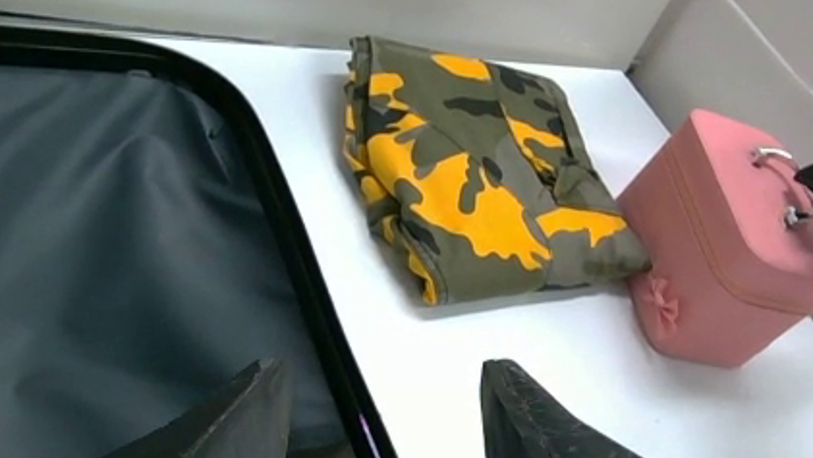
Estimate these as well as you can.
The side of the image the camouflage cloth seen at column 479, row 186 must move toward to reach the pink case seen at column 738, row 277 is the right.
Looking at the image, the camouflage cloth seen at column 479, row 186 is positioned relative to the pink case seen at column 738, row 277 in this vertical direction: up.
